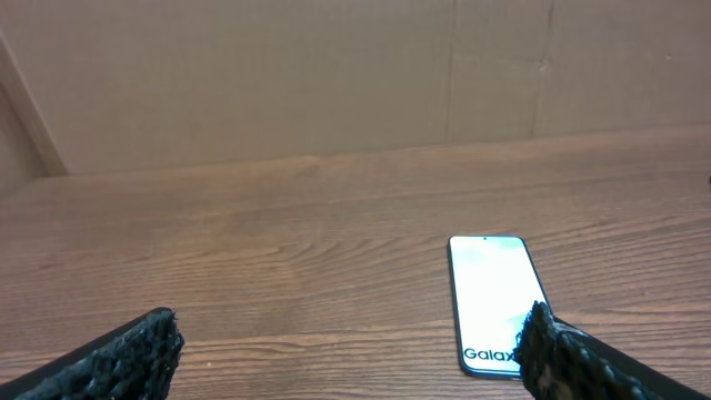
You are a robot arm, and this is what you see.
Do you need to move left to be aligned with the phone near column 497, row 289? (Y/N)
N.
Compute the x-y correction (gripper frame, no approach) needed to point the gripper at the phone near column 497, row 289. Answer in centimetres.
right: 12.1, down: 13.1
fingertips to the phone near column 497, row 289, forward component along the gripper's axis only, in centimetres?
17.3
